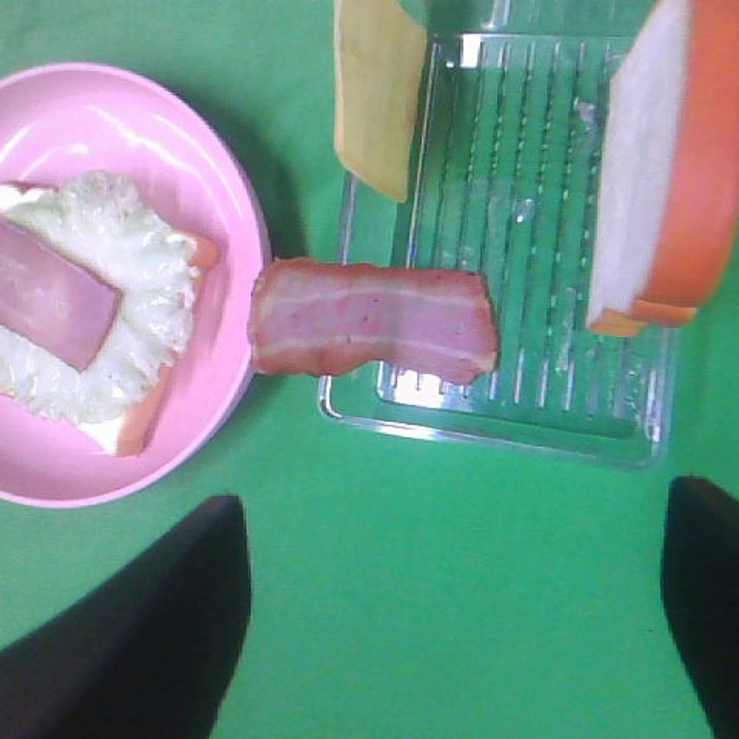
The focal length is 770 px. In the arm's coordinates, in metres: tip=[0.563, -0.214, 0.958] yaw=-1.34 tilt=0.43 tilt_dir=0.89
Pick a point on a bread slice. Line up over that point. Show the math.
Bread slice: pixel (687, 80)
Spot straight below the gripper: (568, 402)
Gap right in the image ≈ 0.040 m
Gap up in the image ≈ 0.094 m
Image right, in the arm's axes = (cos(yaw), sin(yaw)) = (cos(-1.34), sin(-1.34)) = (0.229, -0.973)
Image up, in the arm's axes = (-sin(yaw), cos(yaw)) = (0.973, 0.229)
Move = gap right × image right + gap up × image up = 0.040 × (0.229, -0.973) + 0.094 × (0.973, 0.229) = (0.101, -0.017) m
New position = tip + move = (0.563, -0.214) + (0.101, -0.017) = (0.664, -0.231) m
Distance to move = √(0.101² + (-0.017)²) = 0.102 m
Lined up before moving (within 0.02 m)? 0.102 ≥ 0.02, so no
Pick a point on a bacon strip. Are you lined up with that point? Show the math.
Bacon strip: pixel (325, 319)
Spot straight below the gripper: (568, 402)
Gap right in the image ≈ -0.087 m
Gap up in the image ≈ 0.035 m
Image right, in the arm's axes = (cos(yaw), sin(yaw)) = (cos(-1.34), sin(-1.34)) = (0.229, -0.973)
Image up, in the arm's axes = (-sin(yaw), cos(yaw)) = (0.973, 0.229)
Move = gap right × image right + gap up × image up = -0.087 × (0.229, -0.973) + 0.035 × (0.973, 0.229) = (0.014, 0.093) m
New position = tip + move = (0.563, -0.214) + (0.014, 0.093) = (0.577, -0.121) m
Distance to move = √(0.014² + 0.093²) = 0.094 m
Lined up (within 0.02 m)? 0.094 ≥ 0.02, so no
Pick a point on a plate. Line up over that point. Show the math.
Plate: pixel (54, 122)
Spot straight below the gripper: (568, 402)
Gap right in the image ≈ -0.256 m
Gap up in the image ≈ 0.133 m
Image right, in the arm's axes = (cos(yaw), sin(yaw)) = (cos(-1.34), sin(-1.34)) = (0.229, -0.973)
Image up, in the arm's axes = (-sin(yaw), cos(yaw)) = (0.973, 0.229)
Move = gap right × image right + gap up × image up = -0.256 × (0.229, -0.973) + 0.133 × (0.973, 0.229) = (0.071, 0.280) m
New position = tip + move = (0.563, -0.214) + (0.071, 0.280) = (0.634, 0.066) m
Distance to move = √(0.071² + 0.280²) = 0.289 m
Lined up before moving (within 0.02 m)? 0.289 ≥ 0.02, so no
